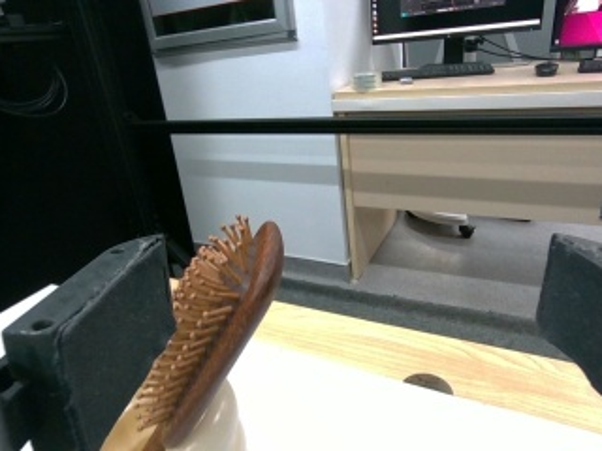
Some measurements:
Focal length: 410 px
the depth at point <403, 179> in metres? Round it.
=> 1.4
Check if point <254, 222> is closer to camera than point <473, 314>. Reply YES or NO.
=> NO
is point <437, 192> closer than 3 m to the camera
Reply YES or NO.
=> YES
Please give distance of point <254, 222> from point <335, 151>. (in metres) Round it.
=> 0.5
What's the camera depth reading for point <454, 145> in metres? Round it.
=> 1.3
Could you work out the distance between point <8, 186> and point <473, 314> in metres? Round it.
=> 1.6
